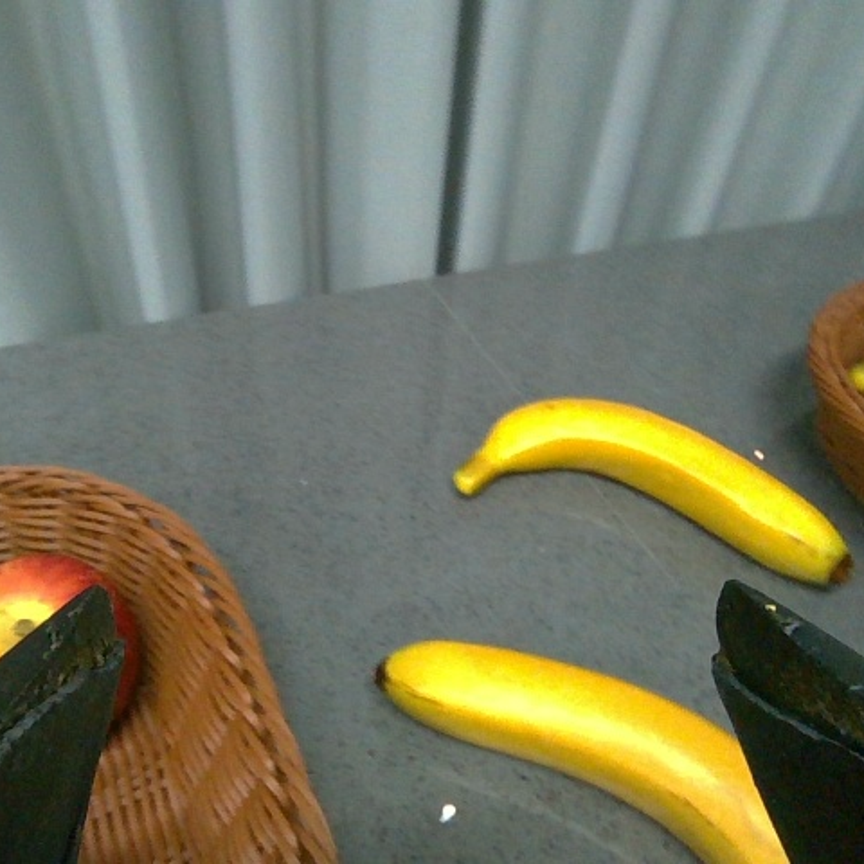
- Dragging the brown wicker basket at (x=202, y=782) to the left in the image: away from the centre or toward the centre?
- Away from the centre
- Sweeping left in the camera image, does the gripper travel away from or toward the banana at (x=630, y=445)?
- Away from
